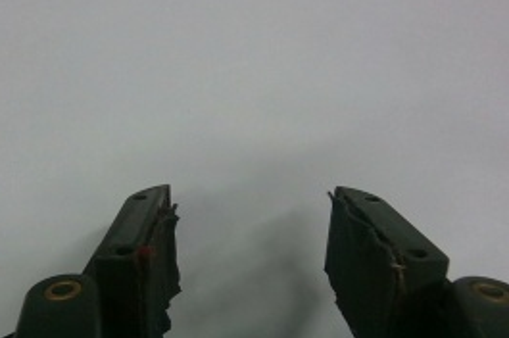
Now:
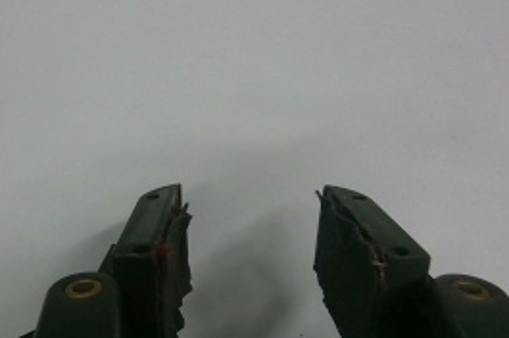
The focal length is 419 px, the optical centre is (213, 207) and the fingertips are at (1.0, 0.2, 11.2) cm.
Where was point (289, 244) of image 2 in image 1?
[307, 246]
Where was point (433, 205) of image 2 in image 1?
[474, 210]
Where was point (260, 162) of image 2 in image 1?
[280, 164]
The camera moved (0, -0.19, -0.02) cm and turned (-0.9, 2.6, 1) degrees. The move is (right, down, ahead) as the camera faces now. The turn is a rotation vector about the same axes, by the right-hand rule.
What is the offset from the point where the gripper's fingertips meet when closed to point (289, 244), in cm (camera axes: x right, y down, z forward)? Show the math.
In image 1: (307, 246)
Lens distortion: small
Corrected for the turn = (307, 246) rotated by (0.9, -2.6, -1) degrees = (288, 238)
Parallax in y = 238 - 244 = -6 px, too small to triangulate
Estimated depth: about 12.5 cm
Right of the camera = (x - centre x) * depth / focal length = (289 - 213) * 12.5 / 419 = 2.3 cm
Down from the camera = (y - centre y) * depth / focal length = (244 - 207) * 12.5 / 419 = 1.1 cm
From the fingertips = (right, down, depth) - fingertips = (2.3, 1.1, 12.5) - (1.0, 0.2, 11.2) = (1.3, 0.9, 1.3) cm
Between the fingers? maybe
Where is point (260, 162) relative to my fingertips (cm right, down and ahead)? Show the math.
In image 1: (280, 164)
Lens distortion: small
Corrected for the turn = (280, 164) rotated by (0.9, -2.6, -1) degrees = (260, 157)
Parallax in y = 157 - 162 = -5 px, too small to triangulate
Estimated depth: about 13.8 cm
Right of the camera = (x - centre x) * depth / focal length = (260 - 213) * 13.8 / 419 = 1.5 cm
Down from the camera = (y - centre y) * depth / focal length = (162 - 207) * 13.8 / 419 = -1.5 cm
From the fingertips = (right, down, depth) - fingertips = (1.5, -1.5, 13.8) - (1.0, 0.2, 11.2) = (0.5, -1.7, 2.6) cm
Between the fingers? no
